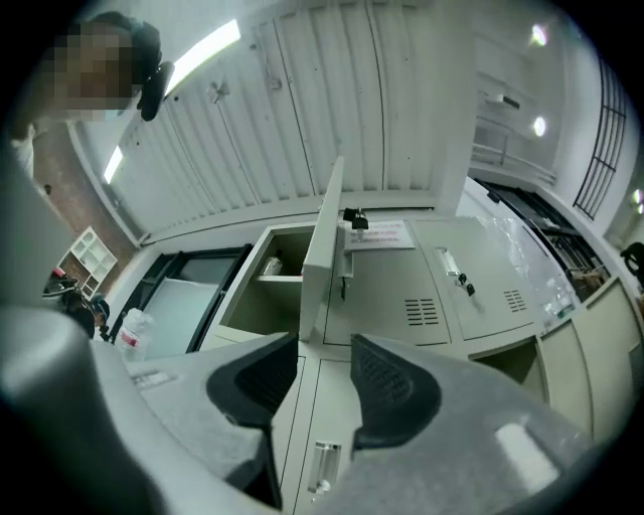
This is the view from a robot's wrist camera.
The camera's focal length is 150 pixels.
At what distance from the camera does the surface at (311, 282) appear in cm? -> 13.4 cm
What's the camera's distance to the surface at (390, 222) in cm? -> 52.9 cm
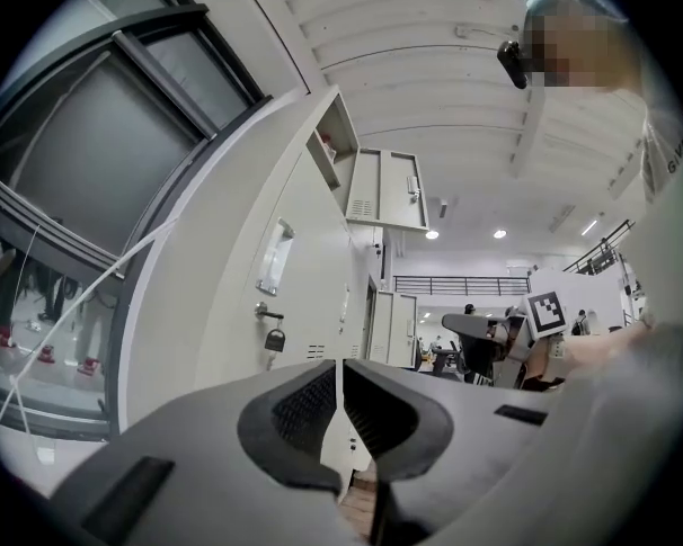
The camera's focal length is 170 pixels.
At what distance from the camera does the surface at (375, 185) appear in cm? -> 57.5 cm
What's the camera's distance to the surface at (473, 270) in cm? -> 604.1 cm
